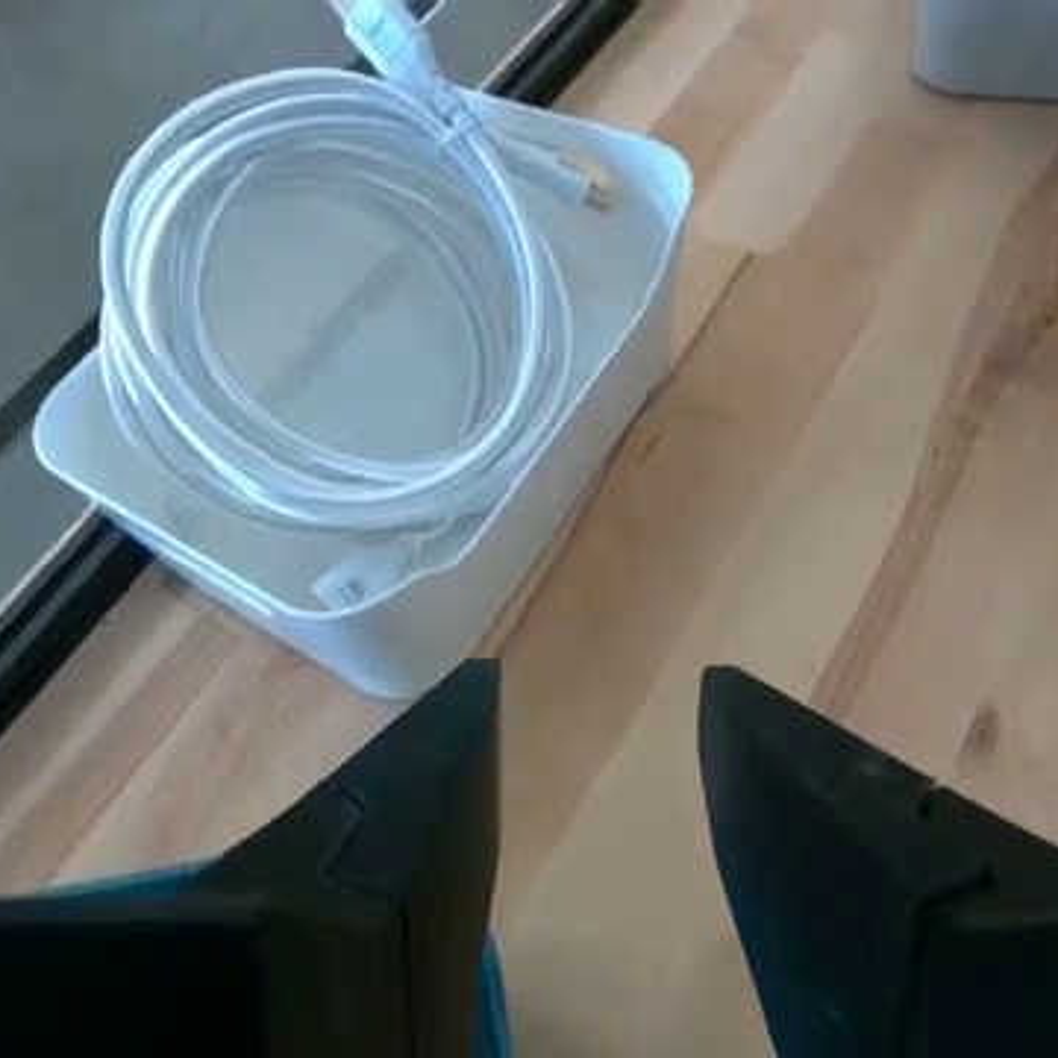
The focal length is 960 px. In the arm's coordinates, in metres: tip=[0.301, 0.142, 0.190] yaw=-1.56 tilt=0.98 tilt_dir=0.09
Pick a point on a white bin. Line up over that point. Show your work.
White bin: at (371, 398)
Going straight down, the gripper lands at: (642, 1013)
Offset right in the image: about -0.086 m
Offset up in the image: about 0.212 m
Image right, in the arm's axes = (cos(yaw), sin(yaw)) = (cos(-1.56), sin(-1.56)) = (0.011, -1.000)
Image up, in the arm's axes = (-sin(yaw), cos(yaw)) = (1.000, 0.011)
Move = offset right * image right + offset up * image up = -0.086 * (0.011, -1.000) + 0.212 * (1.000, 0.011) = (0.211, 0.088) m
New position = tip + move = (0.301, 0.142) + (0.211, 0.088) = (0.512, 0.230) m
Length of the move = sqrt(0.211^2 + 0.088^2) = 0.229 m
Already lined up (within 0.02 m)? 0.229 >= 0.02, so no
